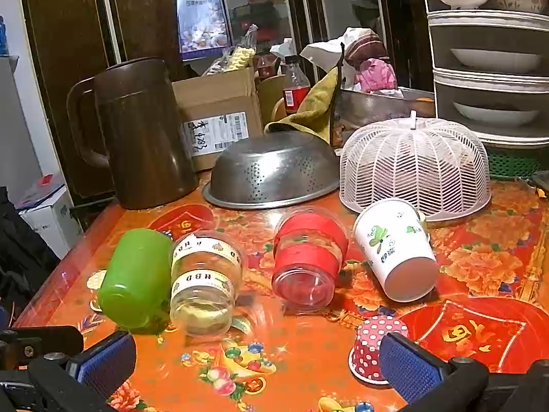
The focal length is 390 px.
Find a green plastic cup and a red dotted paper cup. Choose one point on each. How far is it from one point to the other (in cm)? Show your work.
Green plastic cup: pixel (133, 296), depth ≈ 32.3 cm
Red dotted paper cup: pixel (364, 354), depth ≈ 24.4 cm
Difference across the image ≈ 18.3 cm
Depth difference = 32.3 − 24.4 = 7.9 cm
Total distance = √(difference across the image² + depth difference²) = √(18.3² + 7.9²) = 19.9 cm
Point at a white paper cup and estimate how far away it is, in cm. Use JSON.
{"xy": [390, 233], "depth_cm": 31.5}
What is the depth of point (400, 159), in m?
0.423
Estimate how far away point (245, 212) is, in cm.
55.6
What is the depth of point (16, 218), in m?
1.001
